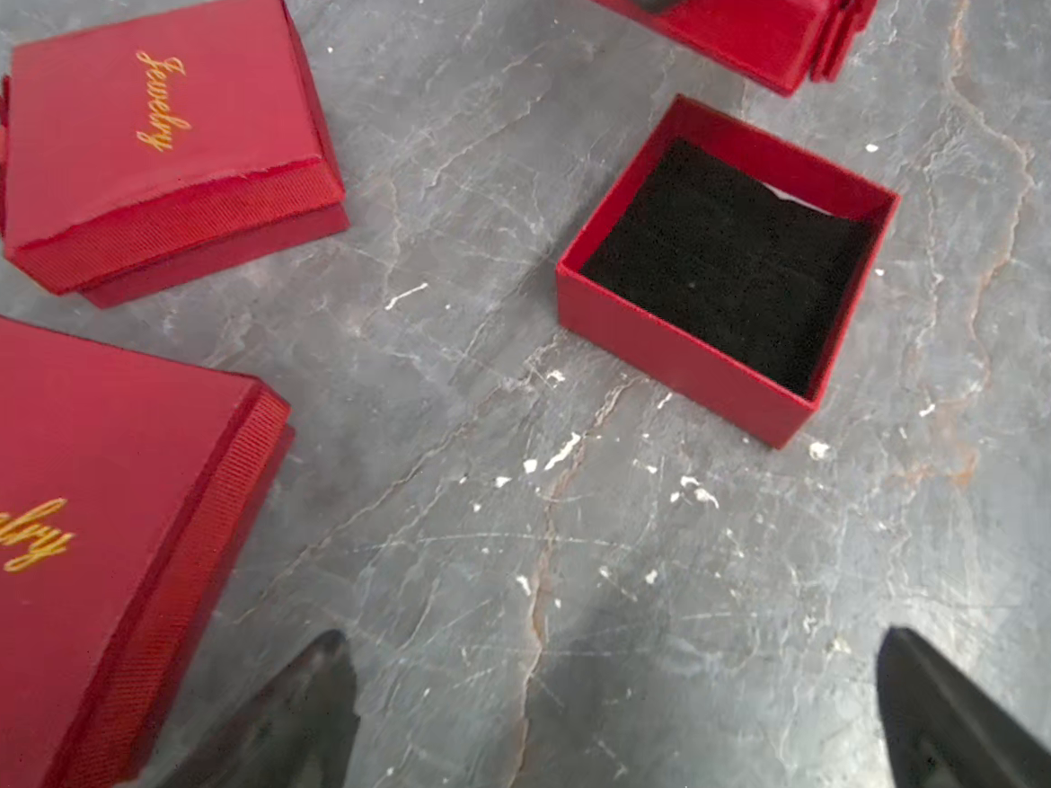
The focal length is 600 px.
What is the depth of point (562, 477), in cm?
17.8
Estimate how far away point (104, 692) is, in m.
0.120
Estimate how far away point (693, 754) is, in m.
0.148
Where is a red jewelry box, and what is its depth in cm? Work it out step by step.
Position in the image: (166, 163)
Edges: (118, 23), (187, 280)
Span in the image = sqrt((187 - 118)**2 + (280 - 23)**2) = 266 px
Actual span ~ 8.5 cm
Distance from the camera = focal length * actual span / span in the image = 600 * 8.5 / 266 = 19.2 cm
